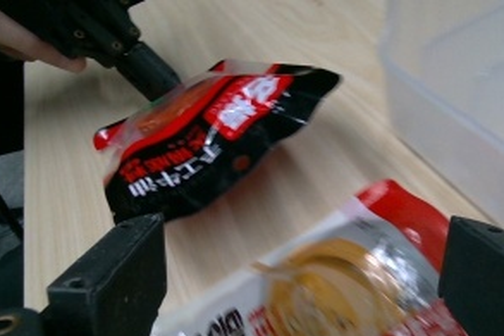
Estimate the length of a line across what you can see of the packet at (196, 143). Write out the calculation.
True size ~ 12.1 cm
Opposite edges: (105, 194), (325, 71)
Apparent size = sqrt((325 - 105)**2 + (194 - 71)**2) = 252 px
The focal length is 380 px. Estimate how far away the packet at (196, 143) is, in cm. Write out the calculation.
Distance from the camera = focal length * true size / apparent size = 380 * 12.1 / 252 = 18.2 cm
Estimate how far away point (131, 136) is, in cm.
20.1
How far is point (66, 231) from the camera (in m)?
0.22
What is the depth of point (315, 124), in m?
0.23
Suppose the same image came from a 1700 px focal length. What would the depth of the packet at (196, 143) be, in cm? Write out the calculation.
Distance from the camera = focal length * true size / apparent size = 1700 * 12.1 / 252 = 81.6 cm
